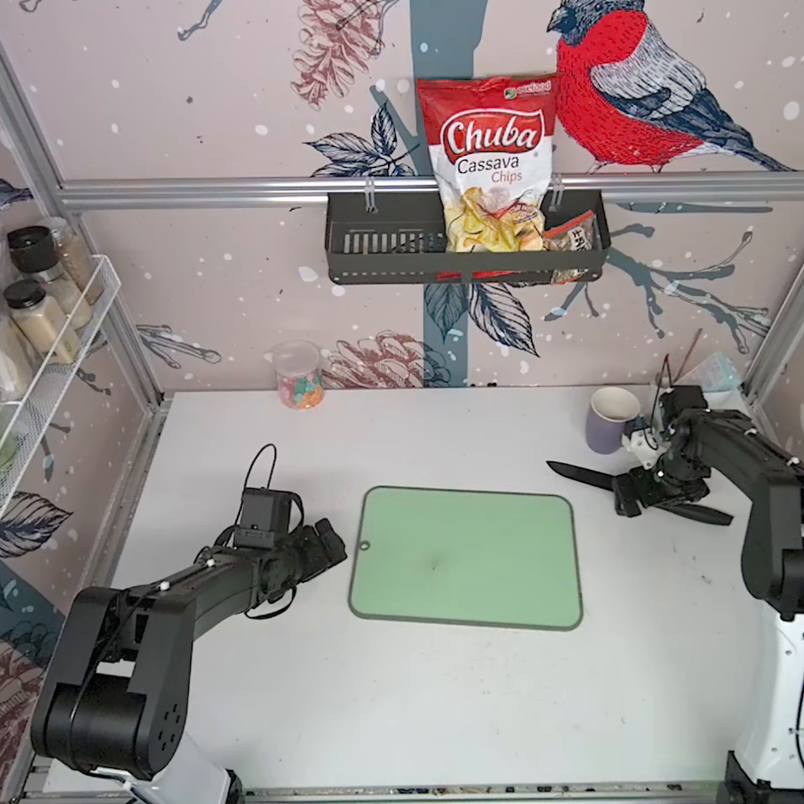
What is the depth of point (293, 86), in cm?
86.5
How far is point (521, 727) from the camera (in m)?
0.83
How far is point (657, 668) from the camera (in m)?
0.87
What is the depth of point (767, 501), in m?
0.61
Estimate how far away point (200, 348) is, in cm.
120.5
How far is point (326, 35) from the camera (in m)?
0.82
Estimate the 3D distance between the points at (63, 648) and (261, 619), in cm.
31.6
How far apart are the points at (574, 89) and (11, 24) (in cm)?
73.2
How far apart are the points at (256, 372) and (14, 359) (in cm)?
52.9
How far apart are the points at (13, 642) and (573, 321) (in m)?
1.03
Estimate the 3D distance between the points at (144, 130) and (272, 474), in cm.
52.6
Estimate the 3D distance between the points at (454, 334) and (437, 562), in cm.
45.3
